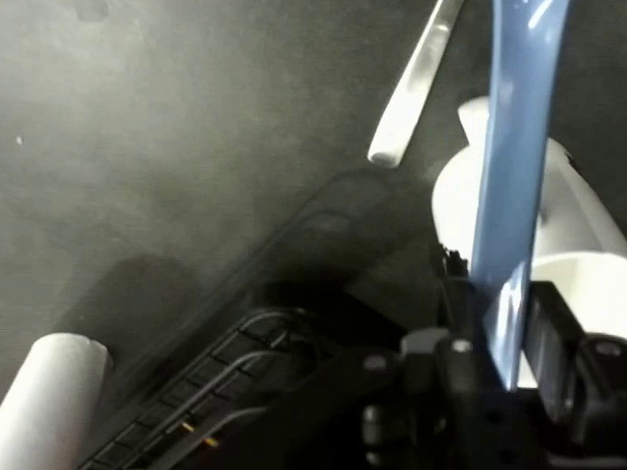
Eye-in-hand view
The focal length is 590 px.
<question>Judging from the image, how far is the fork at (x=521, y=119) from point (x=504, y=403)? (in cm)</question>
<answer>8.0 cm</answer>
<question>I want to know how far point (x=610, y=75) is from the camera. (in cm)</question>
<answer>28.5 cm</answer>
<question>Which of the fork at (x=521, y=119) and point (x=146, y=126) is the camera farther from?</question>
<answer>point (x=146, y=126)</answer>
